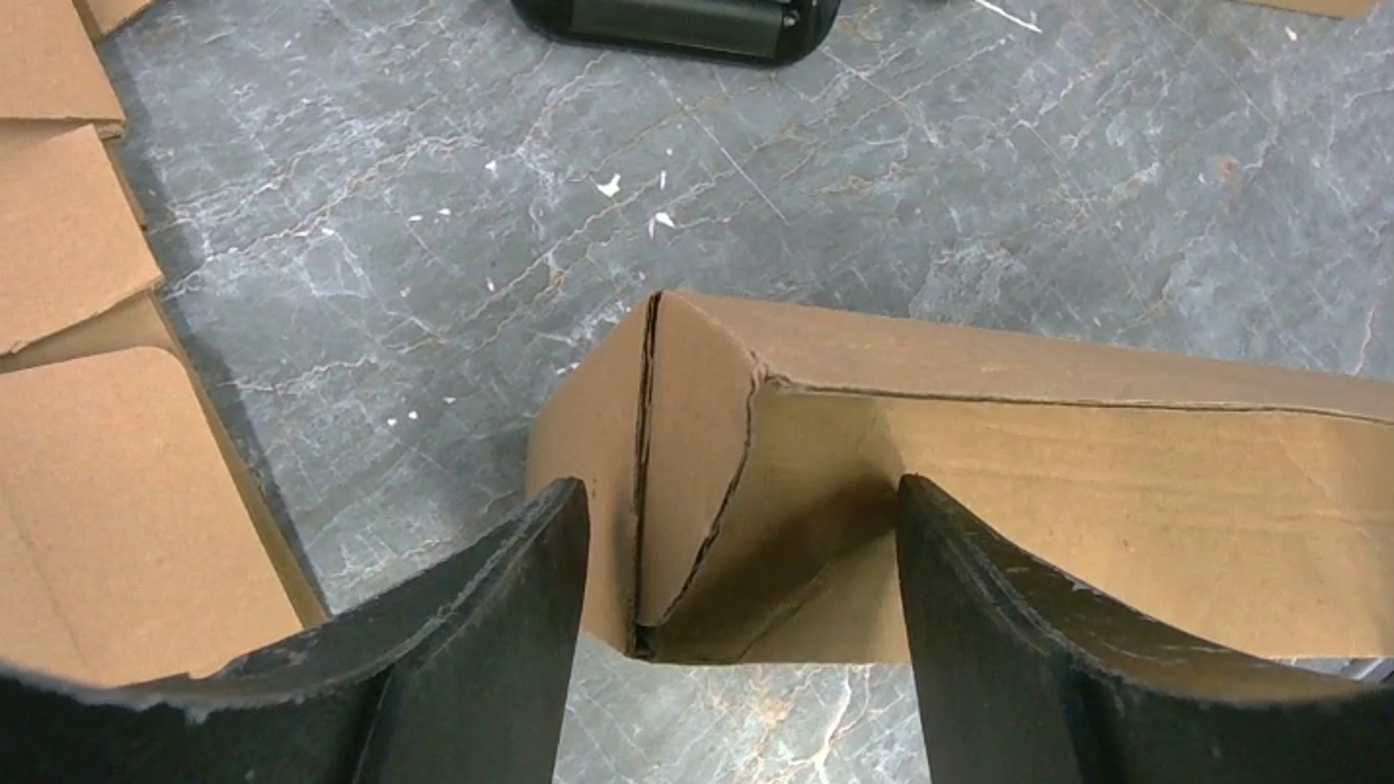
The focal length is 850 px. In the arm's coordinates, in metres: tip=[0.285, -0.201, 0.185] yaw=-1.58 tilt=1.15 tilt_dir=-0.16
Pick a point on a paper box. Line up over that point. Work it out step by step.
Paper box: pixel (96, 574)
Going straight down, the gripper lands at: (739, 497)
Error right in the image ~ -0.144 m
Error up in the image ~ -0.011 m
Image right, in the arm's axes = (cos(yaw), sin(yaw)) = (cos(-1.58), sin(-1.58)) = (-0.009, -1.000)
Image up, in the arm's axes = (-sin(yaw), cos(yaw)) = (1.000, -0.009)
Move = error right * image right + error up * image up = -0.144 * (-0.009, -1.000) + (-0.011) * (1.000, -0.009) = (-0.010, 0.144) m
Target = tip + move = (0.285, -0.201) + (-0.010, 0.144) = (0.275, -0.057) m
Length of the move = sqrt((-0.010)**2 + 0.144**2) = 0.144 m
Lined up before moving (within 0.02 m)? 0.144 >= 0.02, so no
